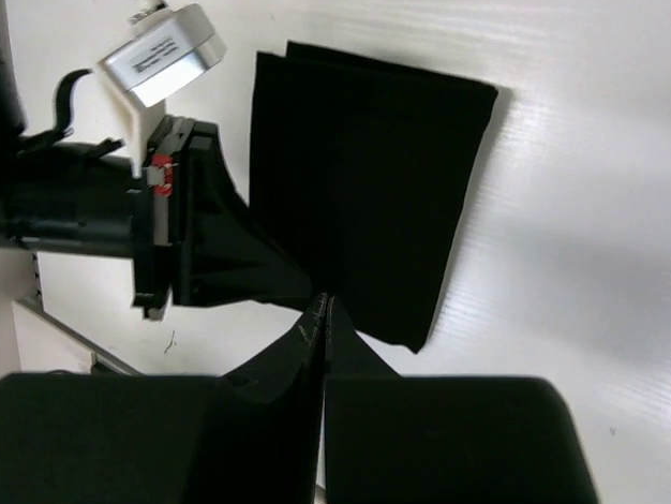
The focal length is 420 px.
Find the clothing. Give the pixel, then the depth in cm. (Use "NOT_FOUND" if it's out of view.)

(367, 190), 30 cm

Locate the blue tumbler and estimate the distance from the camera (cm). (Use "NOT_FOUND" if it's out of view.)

NOT_FOUND

